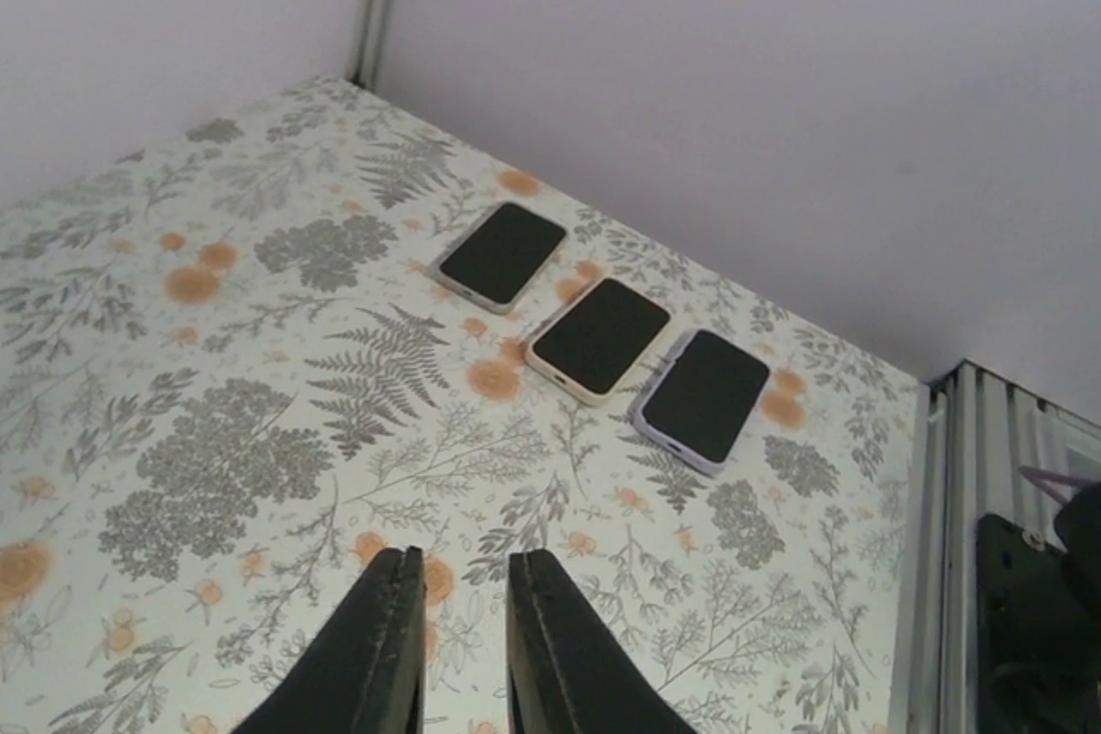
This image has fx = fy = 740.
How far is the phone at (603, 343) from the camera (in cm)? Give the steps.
Actual size ~ 7.4 cm
Endpoints: (564, 311), (633, 367)
Size in pixels = sqrt((633 - 564)**2 + (367 - 311)**2) = 89 px
Depth = focal length * actual size / size in pixels = 740 * 7.4 / 89 = 61.5 cm
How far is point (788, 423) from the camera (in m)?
0.606
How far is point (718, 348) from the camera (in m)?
0.638
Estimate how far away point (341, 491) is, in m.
0.462
